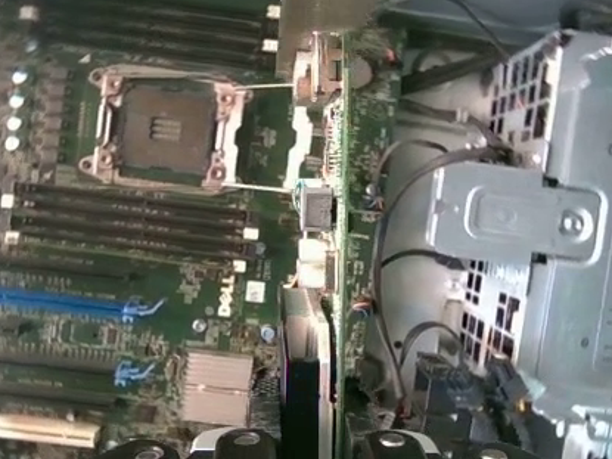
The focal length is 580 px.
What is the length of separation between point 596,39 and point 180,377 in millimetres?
305

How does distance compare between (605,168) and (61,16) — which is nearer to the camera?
(605,168)

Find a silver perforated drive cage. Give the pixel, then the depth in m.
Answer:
(550, 229), 0.300 m

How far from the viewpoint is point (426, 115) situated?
0.389 metres

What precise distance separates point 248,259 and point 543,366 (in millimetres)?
176

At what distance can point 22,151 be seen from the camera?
0.355m

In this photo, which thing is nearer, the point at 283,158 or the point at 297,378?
the point at 297,378

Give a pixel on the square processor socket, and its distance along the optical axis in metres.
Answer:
[164, 133], 0.359 metres

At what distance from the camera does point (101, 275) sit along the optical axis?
359 mm

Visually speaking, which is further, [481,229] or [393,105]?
[393,105]

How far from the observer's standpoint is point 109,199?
358 mm

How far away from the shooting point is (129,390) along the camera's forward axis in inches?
14.49

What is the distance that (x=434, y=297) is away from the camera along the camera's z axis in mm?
394

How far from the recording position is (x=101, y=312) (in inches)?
14.07

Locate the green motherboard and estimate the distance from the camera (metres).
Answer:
(108, 229), 0.358 metres

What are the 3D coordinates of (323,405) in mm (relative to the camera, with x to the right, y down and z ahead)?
(4, 39, 131)

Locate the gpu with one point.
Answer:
[323,303]

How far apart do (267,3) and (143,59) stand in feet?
0.278

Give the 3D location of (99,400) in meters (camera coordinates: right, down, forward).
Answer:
(-0.131, 0.108, 0.362)

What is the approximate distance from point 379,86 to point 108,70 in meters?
0.171

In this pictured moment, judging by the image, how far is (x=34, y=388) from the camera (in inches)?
14.23
